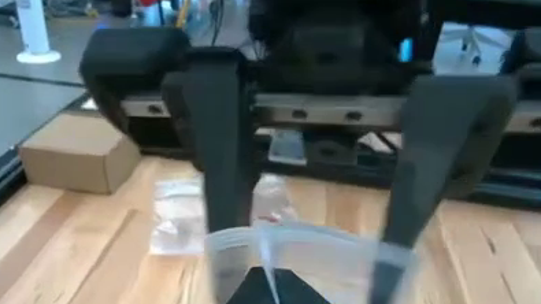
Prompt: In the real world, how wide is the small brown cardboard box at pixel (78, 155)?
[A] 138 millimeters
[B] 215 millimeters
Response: [A] 138 millimeters

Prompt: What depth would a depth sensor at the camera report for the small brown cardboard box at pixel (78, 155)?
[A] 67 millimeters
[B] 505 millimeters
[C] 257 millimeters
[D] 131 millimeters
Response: [B] 505 millimeters

